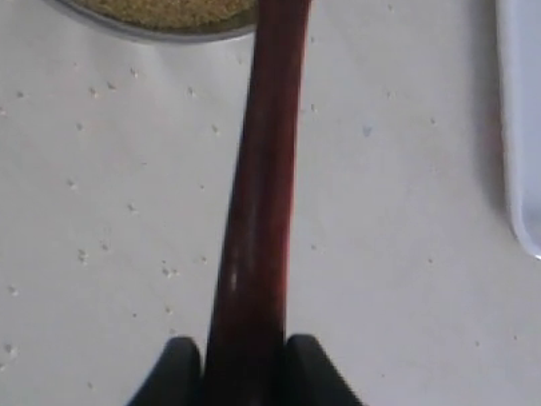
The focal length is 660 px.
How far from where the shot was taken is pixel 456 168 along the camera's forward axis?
33.0cm

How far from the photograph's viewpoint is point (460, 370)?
0.352 metres

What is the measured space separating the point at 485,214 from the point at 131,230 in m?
0.183

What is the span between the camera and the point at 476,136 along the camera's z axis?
13.05 inches

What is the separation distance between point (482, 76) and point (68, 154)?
7.89 inches

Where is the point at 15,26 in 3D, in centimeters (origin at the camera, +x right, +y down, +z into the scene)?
(-9.2, -6.4, 23.7)

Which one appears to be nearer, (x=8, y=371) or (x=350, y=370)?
(x=8, y=371)

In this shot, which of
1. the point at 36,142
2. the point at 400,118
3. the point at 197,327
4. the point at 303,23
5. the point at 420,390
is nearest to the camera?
the point at 303,23

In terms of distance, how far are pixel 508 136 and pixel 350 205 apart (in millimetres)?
90

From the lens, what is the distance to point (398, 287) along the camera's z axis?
327 millimetres

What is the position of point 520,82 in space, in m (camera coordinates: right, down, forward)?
(0.123, -0.060, 0.333)

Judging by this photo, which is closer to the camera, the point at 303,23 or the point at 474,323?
the point at 303,23

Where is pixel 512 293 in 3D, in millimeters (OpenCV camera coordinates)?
(129, 48, 358)

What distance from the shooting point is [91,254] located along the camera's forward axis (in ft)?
0.855

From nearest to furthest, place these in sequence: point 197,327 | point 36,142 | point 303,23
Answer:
point 303,23
point 36,142
point 197,327

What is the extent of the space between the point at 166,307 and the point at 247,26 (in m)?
0.128

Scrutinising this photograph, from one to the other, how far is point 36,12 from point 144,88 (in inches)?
1.87

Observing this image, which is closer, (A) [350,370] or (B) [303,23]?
(B) [303,23]

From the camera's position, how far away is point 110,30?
189mm

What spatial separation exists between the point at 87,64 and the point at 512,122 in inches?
8.09

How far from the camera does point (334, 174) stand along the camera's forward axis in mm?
301

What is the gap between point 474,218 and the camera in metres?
0.339

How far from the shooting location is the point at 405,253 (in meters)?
0.325
